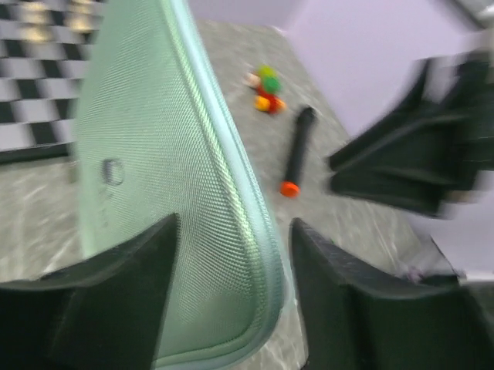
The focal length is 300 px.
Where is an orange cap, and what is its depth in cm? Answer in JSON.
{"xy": [289, 189], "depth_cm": 55.2}
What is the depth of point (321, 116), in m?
0.772
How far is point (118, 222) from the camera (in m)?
0.198
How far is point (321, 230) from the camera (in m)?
0.578
